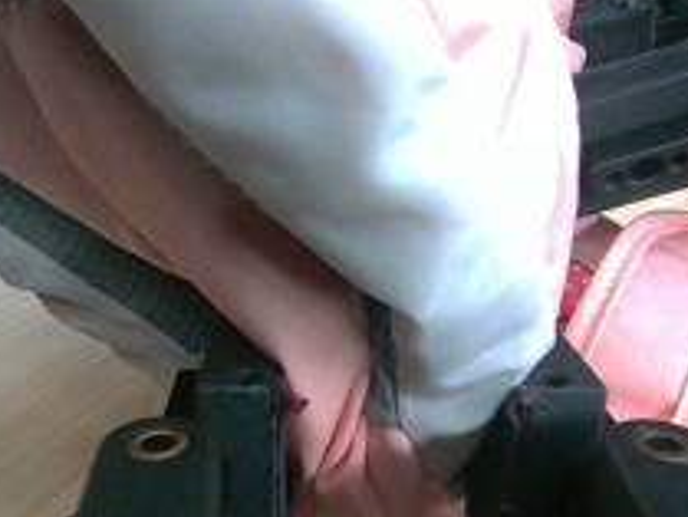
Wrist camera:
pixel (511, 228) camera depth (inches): 2.8
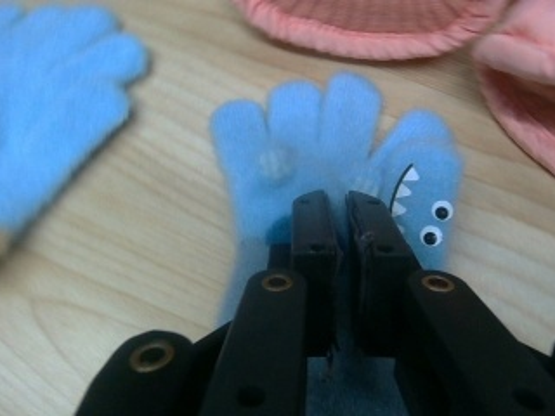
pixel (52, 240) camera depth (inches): 4.8
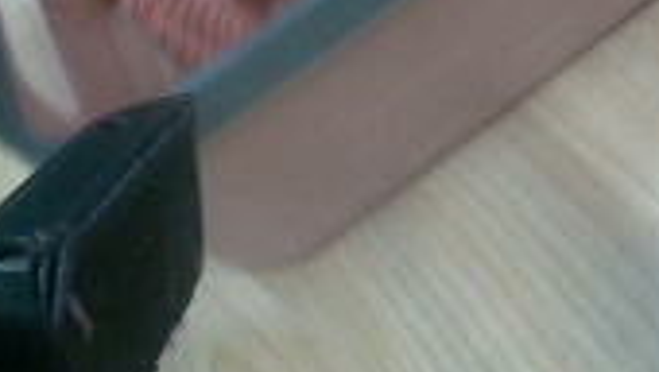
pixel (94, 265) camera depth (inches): 3.0
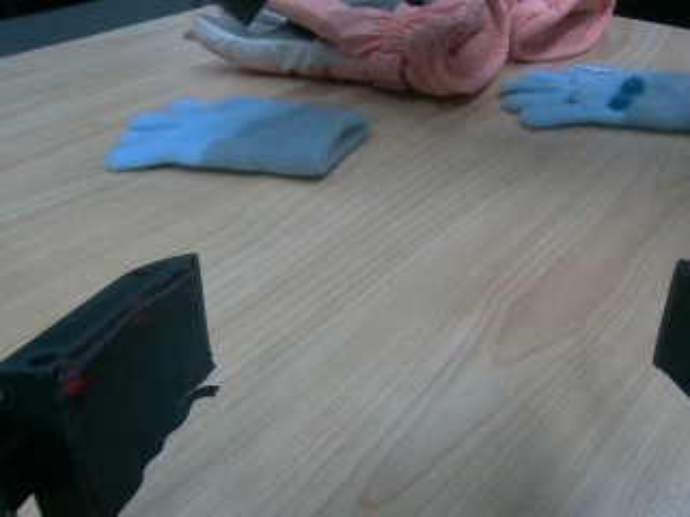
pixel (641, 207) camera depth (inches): 7.5
